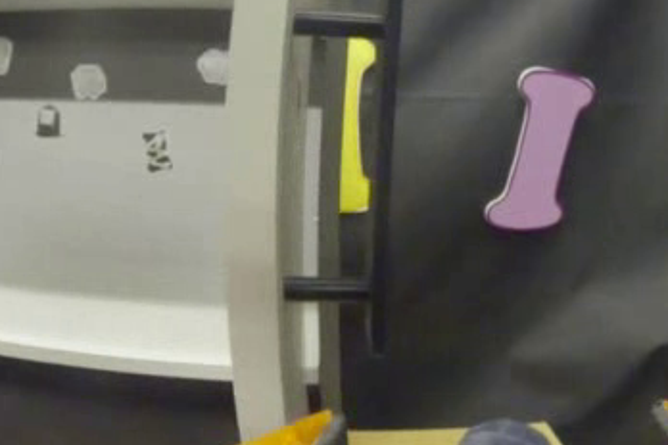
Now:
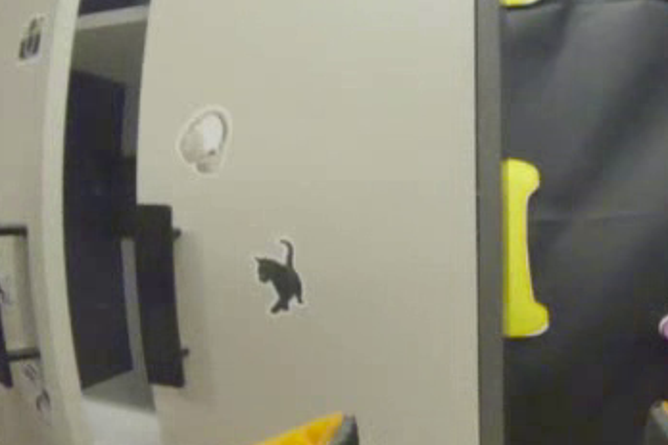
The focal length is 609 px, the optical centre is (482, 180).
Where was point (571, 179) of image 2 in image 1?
[407, 57]
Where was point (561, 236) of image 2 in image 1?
[392, 112]
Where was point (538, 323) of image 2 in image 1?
[365, 198]
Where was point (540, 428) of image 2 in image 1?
[367, 313]
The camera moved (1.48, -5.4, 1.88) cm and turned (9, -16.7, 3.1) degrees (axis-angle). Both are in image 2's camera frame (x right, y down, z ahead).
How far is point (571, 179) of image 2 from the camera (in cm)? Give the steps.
Same point in image 1: (407, 57)
Lens distortion: too large to triangulate
Estimated depth ≈ 90.2 cm
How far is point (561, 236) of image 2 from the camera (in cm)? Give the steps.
Same point in image 1: (392, 112)
Lens distortion: too large to triangulate
Estimated depth ≈ 90.1 cm
